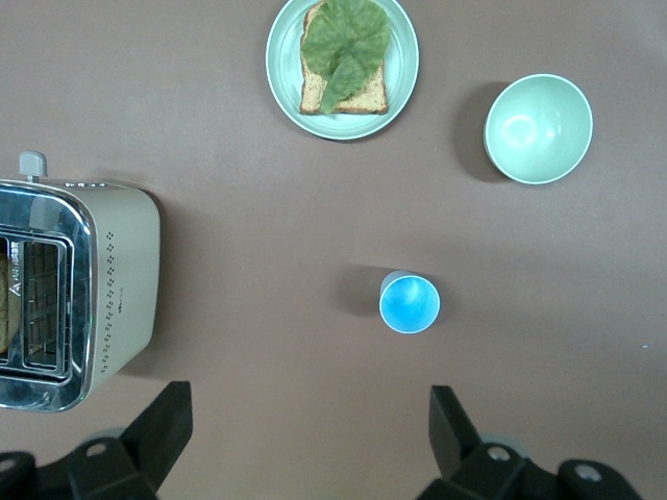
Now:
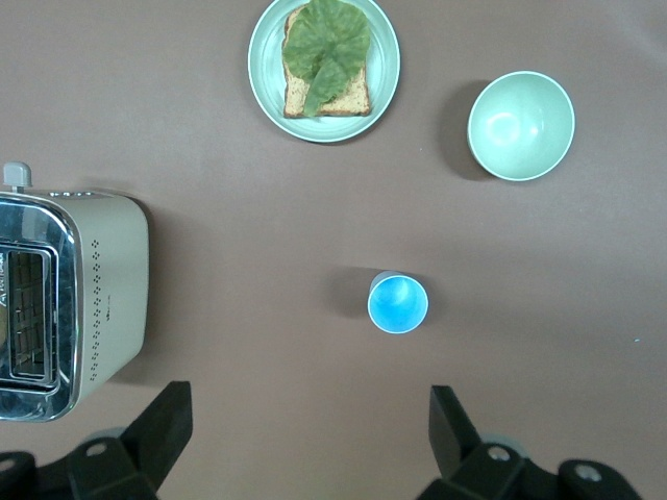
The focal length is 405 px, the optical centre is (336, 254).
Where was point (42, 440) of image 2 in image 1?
[48, 434]
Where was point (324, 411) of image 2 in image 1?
[331, 409]
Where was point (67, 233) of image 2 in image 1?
[83, 224]
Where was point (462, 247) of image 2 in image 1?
[474, 249]
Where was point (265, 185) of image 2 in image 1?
[278, 181]
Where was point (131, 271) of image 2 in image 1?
[143, 264]
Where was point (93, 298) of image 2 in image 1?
[106, 290]
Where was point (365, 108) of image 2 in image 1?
[382, 107]
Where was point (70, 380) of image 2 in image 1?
[82, 371]
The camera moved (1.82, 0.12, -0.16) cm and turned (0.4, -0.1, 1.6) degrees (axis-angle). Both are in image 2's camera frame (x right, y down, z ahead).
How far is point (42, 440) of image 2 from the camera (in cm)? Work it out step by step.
Match in image 1: (48, 434)
Lens distortion: small
Without the rotation = (48, 434) rotated by (-0.4, 0.1, -1.6) degrees = (53, 445)
Shift in x = 53 - 42 = 11 px
Pixels from centre = 53 - 336 = -283 px
Depth = (focal length · move right - pixels from centre · move ahead) / shift = (405 · 1.82 - (-283) · (-0.16)) / 11 = (737.1 - 45.28) / 11 = 691.82 / 11 = 62.9 cm
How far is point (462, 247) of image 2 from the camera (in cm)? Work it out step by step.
Match in image 1: (474, 249)
Lens distortion: small
Without the rotation = (474, 249) rotated by (-0.4, 0.1, -1.6) degrees = (475, 248)
Shift in x = 475 - 462 = 13 px
Pixels from centre = 475 - 336 = 139 px
Depth = (focal length · move right - pixels from centre · move ahead) / shift = (405 · 1.82 - 139 · (-0.16)) / 13 = (737.1 - (-22.24)) / 13 = 759.34 / 13 = 58.4 cm
